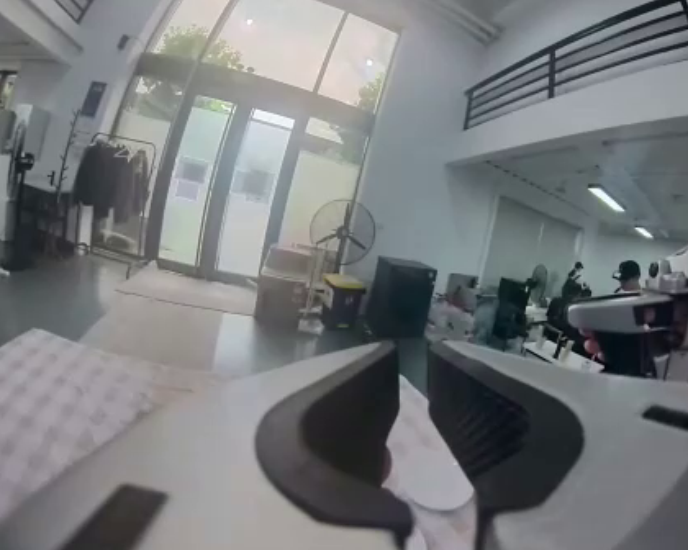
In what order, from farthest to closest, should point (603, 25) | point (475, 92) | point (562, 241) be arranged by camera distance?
point (562, 241) → point (475, 92) → point (603, 25)

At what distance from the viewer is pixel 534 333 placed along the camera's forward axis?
3528mm

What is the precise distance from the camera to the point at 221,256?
3542mm

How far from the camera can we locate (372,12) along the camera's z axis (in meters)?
2.557

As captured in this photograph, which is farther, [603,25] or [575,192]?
[575,192]

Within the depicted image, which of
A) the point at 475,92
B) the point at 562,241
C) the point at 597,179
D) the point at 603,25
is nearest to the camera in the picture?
the point at 603,25

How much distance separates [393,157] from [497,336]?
3.304m

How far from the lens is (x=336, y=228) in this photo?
10.150 feet

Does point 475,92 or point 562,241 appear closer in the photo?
point 475,92

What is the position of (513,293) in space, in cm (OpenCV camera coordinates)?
(292.3, 45.6, 369.4)

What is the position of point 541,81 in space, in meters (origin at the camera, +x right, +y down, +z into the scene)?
(2.286, -2.297, 1.707)

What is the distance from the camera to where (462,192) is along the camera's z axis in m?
3.514

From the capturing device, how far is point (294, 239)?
360.7cm

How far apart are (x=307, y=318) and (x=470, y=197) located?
3143mm

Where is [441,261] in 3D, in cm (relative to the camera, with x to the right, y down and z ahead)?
(153.1, -18.9, 369.4)

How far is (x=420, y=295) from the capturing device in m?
2.897

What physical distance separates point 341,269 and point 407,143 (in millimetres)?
2097

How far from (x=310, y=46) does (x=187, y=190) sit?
275.1 cm

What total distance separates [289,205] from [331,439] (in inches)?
143.20

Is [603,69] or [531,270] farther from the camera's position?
[531,270]

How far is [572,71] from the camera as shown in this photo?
4.216 feet

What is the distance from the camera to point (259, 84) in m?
2.880

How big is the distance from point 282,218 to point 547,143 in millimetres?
3448
